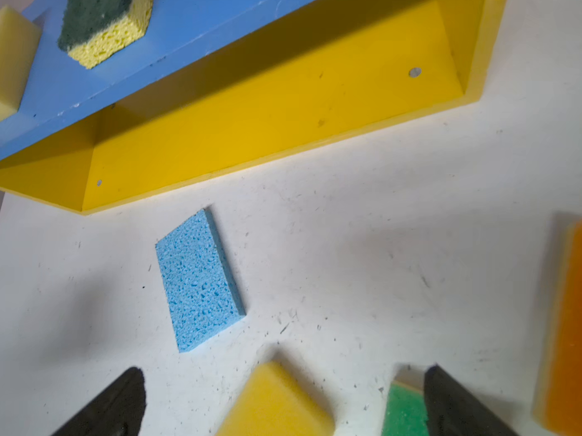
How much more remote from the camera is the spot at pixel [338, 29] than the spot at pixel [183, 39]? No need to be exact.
My estimate is 124 millimeters.
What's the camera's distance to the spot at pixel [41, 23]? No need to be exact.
Depth: 304 millimeters.
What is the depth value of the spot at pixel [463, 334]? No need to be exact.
Roughly 197 millimeters.
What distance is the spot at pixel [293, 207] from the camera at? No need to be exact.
About 278 millimeters.
